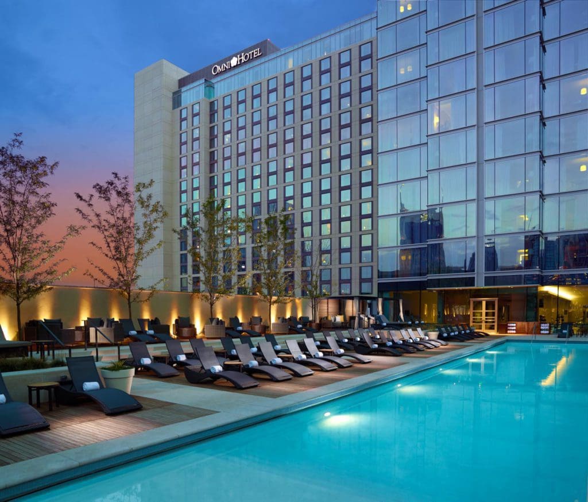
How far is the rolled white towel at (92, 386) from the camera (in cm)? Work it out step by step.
Endpoints: (82, 387), (100, 385)
True span ≈ 30.8 cm
Span in pixels = √((100 − 82)² + (387 − 385)²) = 18 px
Focal length ≈ 470 px
Distance = focal length × true span / span in pixels = 470 × 30.8 / 18 = 804.2 cm
